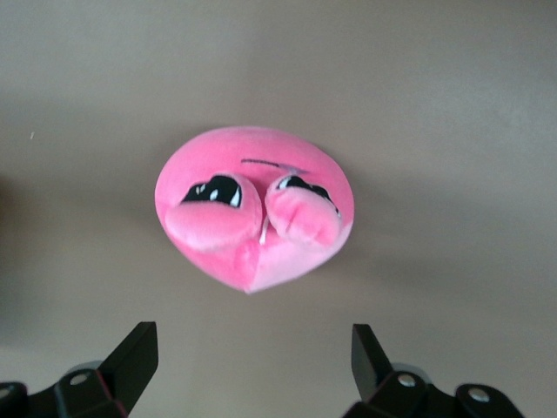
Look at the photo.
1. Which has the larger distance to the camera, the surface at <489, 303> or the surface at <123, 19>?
The surface at <489, 303>
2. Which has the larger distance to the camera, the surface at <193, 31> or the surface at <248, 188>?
The surface at <193, 31>
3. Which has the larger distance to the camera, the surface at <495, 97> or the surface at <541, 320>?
The surface at <541, 320>
